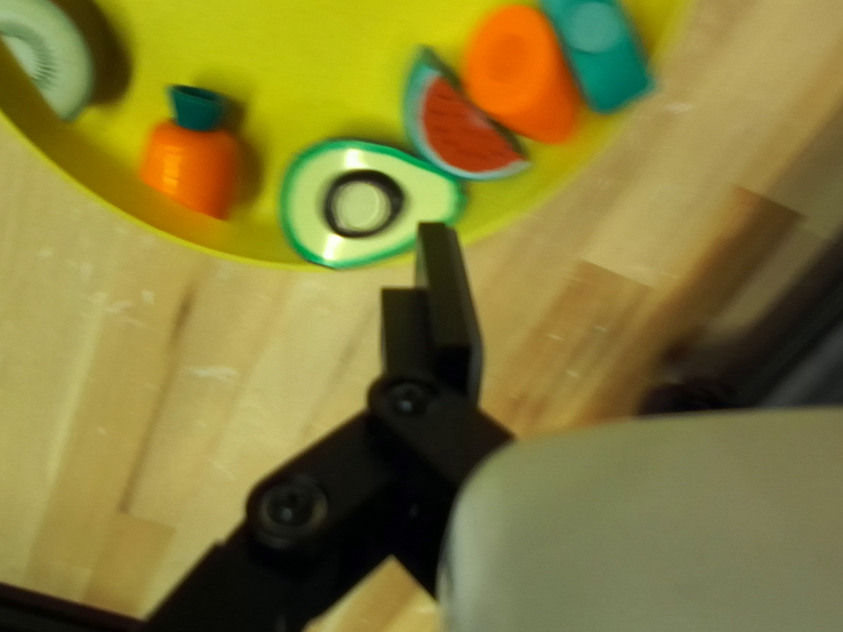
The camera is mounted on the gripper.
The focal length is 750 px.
Question: How much distance separates the camera from the watermelon slice, in centimeters?
Answer: 25.7

Question: How much distance separates the camera from the small carrot, in centimeters?
Answer: 25.7

Question: What is the real-world size of the watermelon slice at its longest, in centimeters?
Answer: 4.7

Question: Determine the physical width of the small carrot. Give it in centimeters.
Answer: 3.2

Question: Grasp planning: width of the watermelon slice, in centimeters?
Answer: 2.5

